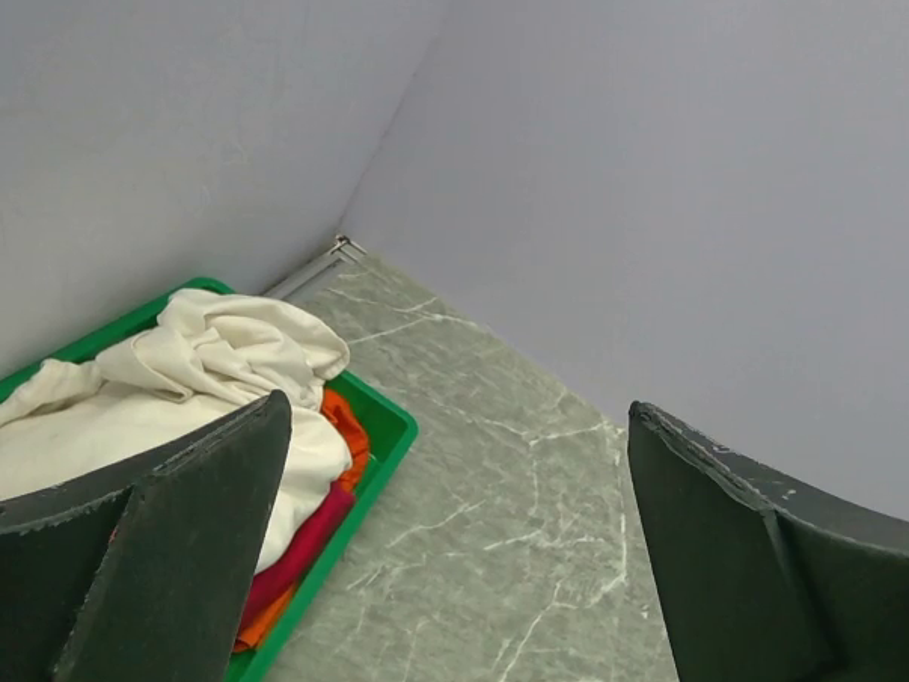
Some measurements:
How far in front of the tool tip does the crate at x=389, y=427 sit along the tool axis, ignoring sideways offset? 20.6 cm
Checking alignment with the cloth at x=219, y=352: does the arm go left or right? Left
What is the forward (approach-axis) distance from the jaw tips to the cloth at x=219, y=352? 17.5 cm
To grab the crate, do I steer left or right? Left
